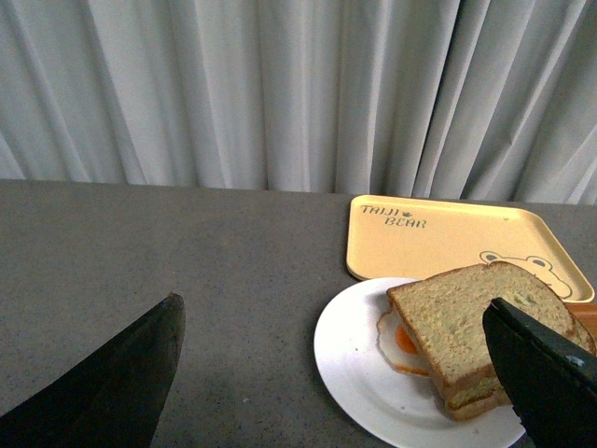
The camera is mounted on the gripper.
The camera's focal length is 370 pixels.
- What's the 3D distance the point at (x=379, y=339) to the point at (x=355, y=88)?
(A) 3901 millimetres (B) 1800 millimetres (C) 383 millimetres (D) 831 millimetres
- (C) 383 millimetres
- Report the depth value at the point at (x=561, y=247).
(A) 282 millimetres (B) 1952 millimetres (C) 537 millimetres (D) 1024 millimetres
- (C) 537 millimetres
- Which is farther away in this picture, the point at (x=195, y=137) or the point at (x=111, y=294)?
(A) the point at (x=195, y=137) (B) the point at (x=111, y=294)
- (A) the point at (x=195, y=137)
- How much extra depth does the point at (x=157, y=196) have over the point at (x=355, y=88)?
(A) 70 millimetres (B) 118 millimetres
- (B) 118 millimetres
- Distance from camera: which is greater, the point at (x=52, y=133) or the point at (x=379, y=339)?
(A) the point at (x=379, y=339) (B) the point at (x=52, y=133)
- (B) the point at (x=52, y=133)
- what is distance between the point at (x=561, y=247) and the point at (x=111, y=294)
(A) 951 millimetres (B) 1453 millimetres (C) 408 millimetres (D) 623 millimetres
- (D) 623 millimetres
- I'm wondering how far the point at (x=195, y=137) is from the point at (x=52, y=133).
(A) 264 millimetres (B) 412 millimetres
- (A) 264 millimetres
